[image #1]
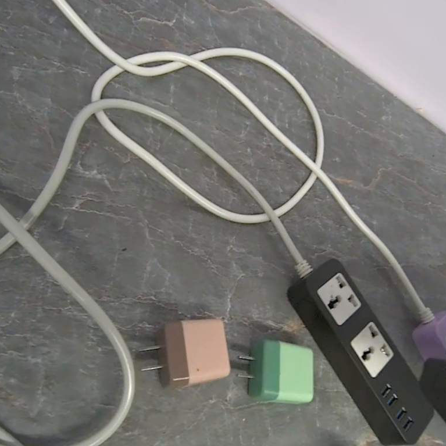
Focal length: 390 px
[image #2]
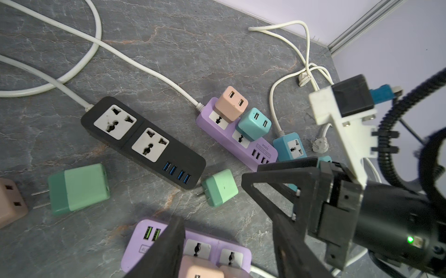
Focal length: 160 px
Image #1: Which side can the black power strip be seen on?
right
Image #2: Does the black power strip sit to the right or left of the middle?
left
